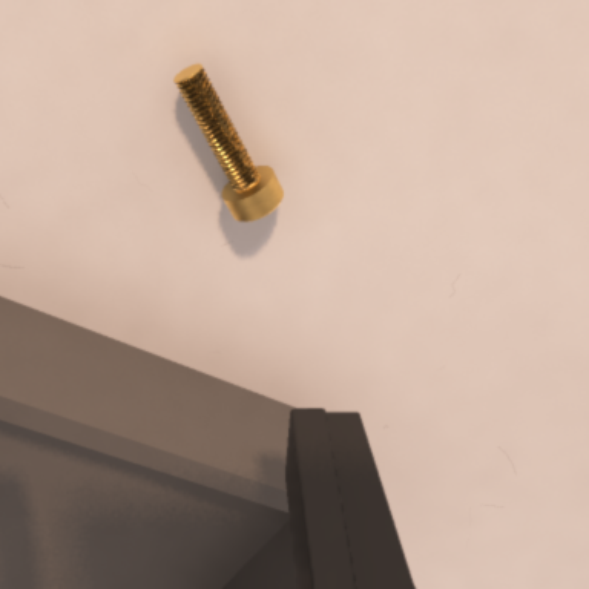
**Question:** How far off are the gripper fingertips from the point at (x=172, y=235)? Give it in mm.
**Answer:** 54

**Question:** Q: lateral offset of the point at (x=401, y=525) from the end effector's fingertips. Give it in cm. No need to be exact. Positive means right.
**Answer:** 8

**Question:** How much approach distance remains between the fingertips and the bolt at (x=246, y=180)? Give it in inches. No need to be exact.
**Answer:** 2

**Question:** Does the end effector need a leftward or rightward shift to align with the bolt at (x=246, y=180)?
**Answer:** right

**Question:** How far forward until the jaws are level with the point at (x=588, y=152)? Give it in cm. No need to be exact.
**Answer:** 5

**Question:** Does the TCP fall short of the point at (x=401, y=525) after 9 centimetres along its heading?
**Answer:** No

